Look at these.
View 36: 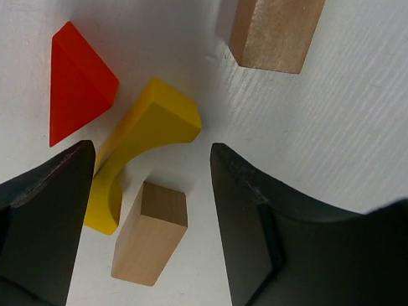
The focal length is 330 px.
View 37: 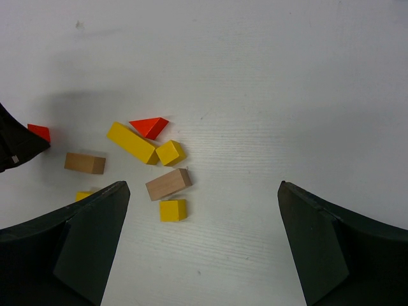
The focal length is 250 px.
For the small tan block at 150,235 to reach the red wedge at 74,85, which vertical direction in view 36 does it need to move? Up.
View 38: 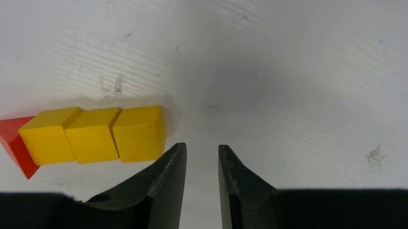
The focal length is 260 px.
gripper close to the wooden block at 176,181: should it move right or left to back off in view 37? Right.
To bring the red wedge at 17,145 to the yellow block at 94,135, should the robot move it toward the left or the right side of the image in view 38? Right.
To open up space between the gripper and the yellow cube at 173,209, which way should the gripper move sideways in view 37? Right.
